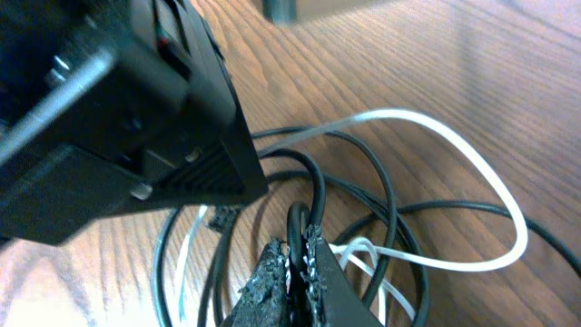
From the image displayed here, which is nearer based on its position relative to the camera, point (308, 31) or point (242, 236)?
point (242, 236)

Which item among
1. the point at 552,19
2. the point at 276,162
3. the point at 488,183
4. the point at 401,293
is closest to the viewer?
the point at 401,293

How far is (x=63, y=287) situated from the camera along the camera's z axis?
195 mm

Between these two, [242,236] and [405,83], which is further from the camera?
[405,83]

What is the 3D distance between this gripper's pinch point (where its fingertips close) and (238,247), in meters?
0.098

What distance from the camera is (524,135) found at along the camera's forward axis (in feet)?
0.625

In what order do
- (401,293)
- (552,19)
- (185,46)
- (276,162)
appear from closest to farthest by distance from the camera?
(185,46)
(401,293)
(276,162)
(552,19)

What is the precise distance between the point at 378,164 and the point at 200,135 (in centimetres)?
15.6

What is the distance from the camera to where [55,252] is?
0.212m

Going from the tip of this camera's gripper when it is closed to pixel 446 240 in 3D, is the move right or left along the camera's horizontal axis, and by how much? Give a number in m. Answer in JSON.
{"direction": "right", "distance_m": 0.089}

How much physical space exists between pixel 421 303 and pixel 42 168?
0.162m

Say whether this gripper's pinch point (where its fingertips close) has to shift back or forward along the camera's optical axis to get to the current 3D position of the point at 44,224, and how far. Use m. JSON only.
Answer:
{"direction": "back", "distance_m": 0.038}

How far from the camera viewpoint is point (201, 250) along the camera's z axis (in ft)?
0.624

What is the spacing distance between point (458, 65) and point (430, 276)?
0.173 m

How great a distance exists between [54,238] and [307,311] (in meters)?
0.055

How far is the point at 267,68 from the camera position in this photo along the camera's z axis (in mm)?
284

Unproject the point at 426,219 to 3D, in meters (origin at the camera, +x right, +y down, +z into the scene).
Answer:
(0.081, 0.034, 0.172)

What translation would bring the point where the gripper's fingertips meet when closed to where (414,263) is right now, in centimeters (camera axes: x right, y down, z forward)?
(6.9, 2.0, 6.4)

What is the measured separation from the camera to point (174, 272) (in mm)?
185

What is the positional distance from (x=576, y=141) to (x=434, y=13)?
0.558 ft

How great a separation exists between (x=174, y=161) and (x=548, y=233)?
18.9cm

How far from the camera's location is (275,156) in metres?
0.221

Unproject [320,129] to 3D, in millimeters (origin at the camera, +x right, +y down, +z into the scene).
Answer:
(25, -25, 227)

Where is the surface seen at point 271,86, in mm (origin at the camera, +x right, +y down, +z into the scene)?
(-14, -68, 268)

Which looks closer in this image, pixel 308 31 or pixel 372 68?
pixel 372 68

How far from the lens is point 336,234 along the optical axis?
17.8 centimetres

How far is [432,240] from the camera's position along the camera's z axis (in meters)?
0.165
